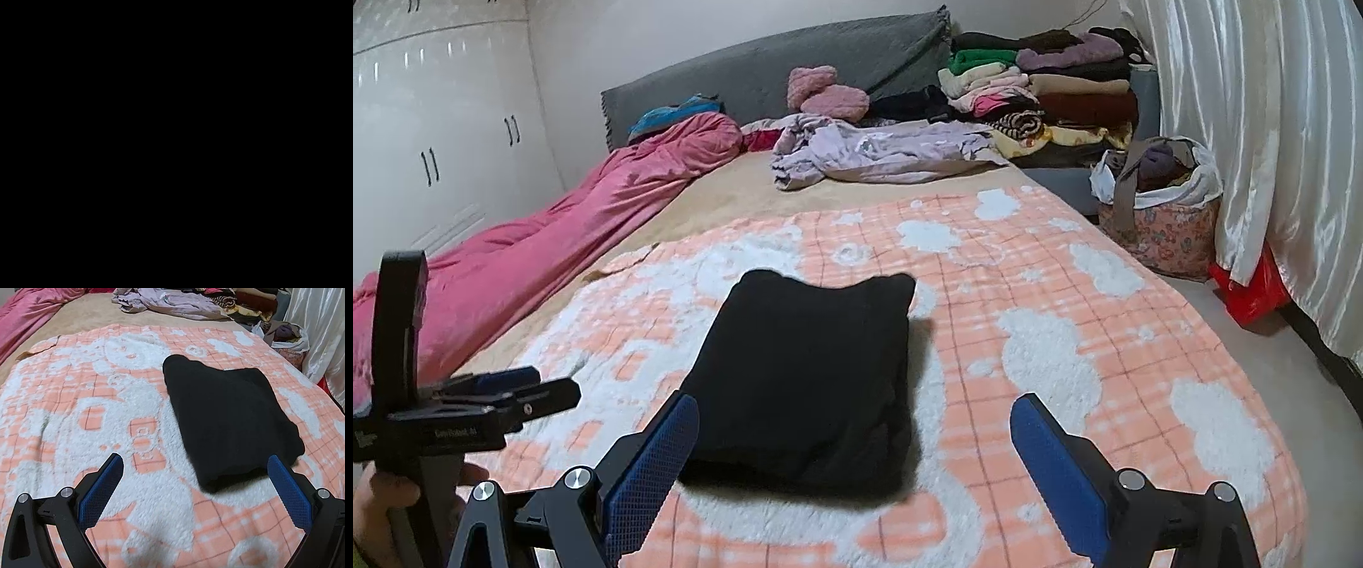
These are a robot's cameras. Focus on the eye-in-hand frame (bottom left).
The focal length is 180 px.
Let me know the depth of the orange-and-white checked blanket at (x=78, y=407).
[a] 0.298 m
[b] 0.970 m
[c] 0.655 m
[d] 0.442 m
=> a
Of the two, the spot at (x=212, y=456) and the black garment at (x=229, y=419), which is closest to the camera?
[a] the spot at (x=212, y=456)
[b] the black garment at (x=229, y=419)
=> a
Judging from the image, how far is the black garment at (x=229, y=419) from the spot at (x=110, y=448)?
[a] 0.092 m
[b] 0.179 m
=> b
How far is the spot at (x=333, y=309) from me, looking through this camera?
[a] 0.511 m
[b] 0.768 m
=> b
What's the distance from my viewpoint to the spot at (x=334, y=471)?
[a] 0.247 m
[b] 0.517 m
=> a
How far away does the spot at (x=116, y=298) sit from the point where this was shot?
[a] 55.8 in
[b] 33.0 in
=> b
